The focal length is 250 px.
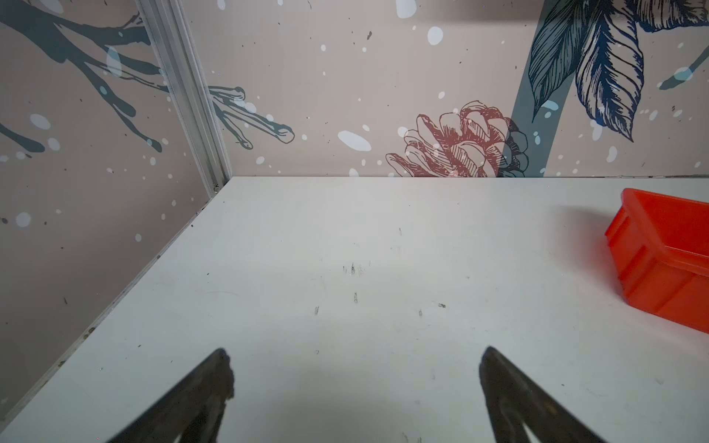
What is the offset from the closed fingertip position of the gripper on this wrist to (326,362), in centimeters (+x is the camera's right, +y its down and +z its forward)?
(-2.1, 6.0, 10.9)

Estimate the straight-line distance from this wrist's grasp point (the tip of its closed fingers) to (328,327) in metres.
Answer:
0.142

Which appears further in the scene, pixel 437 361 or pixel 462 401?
pixel 437 361

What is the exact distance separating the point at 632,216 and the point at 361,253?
0.278 meters

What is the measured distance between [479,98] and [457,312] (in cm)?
35.5

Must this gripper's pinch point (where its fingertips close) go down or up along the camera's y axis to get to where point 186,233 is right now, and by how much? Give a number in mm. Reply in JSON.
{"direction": "up", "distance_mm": 29}

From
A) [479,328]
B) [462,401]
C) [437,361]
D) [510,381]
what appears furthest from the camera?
[479,328]

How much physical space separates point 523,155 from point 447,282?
35.0 cm

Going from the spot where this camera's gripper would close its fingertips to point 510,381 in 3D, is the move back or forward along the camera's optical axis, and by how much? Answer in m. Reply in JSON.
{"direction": "back", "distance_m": 0.017}

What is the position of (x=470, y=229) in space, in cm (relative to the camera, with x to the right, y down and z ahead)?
(15.7, 1.6, 33.3)

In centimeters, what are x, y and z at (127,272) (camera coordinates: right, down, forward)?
(-30.0, 7.0, 33.0)

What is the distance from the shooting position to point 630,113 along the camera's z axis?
0.430 m

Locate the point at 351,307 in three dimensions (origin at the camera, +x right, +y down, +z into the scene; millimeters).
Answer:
(-1, 83, 243)

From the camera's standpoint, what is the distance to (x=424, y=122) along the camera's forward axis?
44.9 centimetres

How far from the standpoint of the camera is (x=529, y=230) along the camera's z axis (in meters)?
0.328

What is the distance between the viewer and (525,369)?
195mm

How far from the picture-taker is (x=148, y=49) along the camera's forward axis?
1.160ft

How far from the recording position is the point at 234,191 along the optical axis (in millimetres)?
425

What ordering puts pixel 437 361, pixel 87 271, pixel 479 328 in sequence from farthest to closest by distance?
pixel 87 271 > pixel 479 328 > pixel 437 361

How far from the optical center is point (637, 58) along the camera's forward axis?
0.390 meters

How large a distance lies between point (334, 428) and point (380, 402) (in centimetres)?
3.5

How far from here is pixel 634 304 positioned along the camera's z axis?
0.765 feet

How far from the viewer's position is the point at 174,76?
0.389 metres

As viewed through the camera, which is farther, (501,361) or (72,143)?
(72,143)

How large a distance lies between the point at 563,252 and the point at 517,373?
0.973 feet

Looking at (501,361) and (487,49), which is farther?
(487,49)

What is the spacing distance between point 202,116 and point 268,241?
0.892 feet
